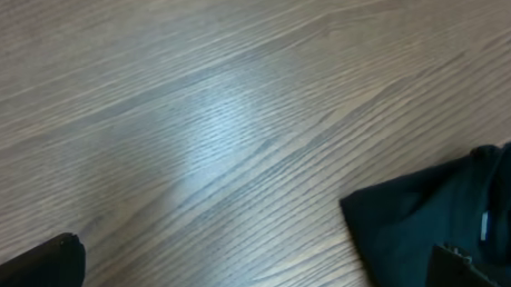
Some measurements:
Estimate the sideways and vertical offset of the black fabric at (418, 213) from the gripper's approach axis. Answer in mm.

right by 149 millimeters, down by 146 millimeters

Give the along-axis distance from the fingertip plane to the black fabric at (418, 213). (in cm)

19.3 centimeters

